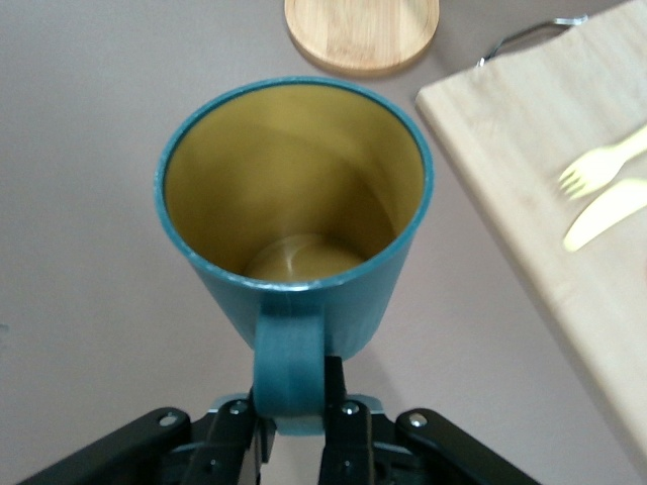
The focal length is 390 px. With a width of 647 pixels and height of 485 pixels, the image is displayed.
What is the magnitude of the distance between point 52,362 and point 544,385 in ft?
1.119

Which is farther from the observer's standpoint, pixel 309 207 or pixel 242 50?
pixel 242 50

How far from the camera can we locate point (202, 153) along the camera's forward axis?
13.6cm

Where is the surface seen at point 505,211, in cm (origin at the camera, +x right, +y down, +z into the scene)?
(13.2, -2.6, 28.7)

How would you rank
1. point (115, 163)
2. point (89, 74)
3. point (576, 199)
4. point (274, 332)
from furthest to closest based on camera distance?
point (89, 74) > point (115, 163) > point (576, 199) > point (274, 332)

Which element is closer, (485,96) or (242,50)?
(485,96)

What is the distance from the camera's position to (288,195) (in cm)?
17.9

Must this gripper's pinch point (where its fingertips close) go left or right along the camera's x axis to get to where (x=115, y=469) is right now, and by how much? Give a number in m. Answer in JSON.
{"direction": "left", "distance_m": 0.039}

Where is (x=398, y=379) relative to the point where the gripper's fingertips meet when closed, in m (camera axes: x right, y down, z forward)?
(0.060, 0.029, 0.104)

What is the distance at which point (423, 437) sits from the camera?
0.104 meters

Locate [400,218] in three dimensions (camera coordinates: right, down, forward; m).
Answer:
(0.029, -0.011, 0.151)

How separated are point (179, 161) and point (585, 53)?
35.7 centimetres

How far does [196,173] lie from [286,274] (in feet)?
0.257

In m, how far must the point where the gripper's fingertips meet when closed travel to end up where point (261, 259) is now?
0.071

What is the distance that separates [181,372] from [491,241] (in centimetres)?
24.4

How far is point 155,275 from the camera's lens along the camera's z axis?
286mm

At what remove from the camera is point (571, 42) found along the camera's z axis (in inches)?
12.91

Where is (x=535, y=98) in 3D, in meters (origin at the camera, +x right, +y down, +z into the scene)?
(0.168, -0.119, 0.312)

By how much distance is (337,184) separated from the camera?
171mm

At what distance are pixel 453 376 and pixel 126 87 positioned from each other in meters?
0.346

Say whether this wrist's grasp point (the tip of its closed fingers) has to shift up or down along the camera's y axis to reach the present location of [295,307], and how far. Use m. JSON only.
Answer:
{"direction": "up", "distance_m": 0.045}

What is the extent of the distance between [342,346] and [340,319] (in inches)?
1.14

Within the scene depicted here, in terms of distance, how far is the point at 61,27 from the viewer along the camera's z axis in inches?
13.57

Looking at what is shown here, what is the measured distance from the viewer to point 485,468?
0.300 feet

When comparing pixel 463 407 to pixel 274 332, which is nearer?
pixel 274 332

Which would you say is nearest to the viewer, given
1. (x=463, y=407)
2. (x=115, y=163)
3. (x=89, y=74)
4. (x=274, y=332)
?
(x=274, y=332)

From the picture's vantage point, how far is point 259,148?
151 mm
